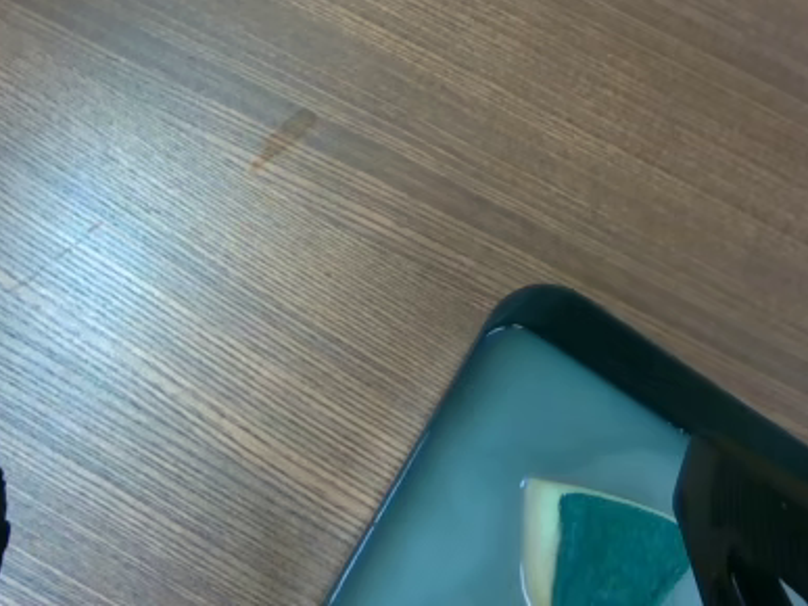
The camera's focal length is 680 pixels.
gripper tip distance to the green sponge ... 0.174 m.
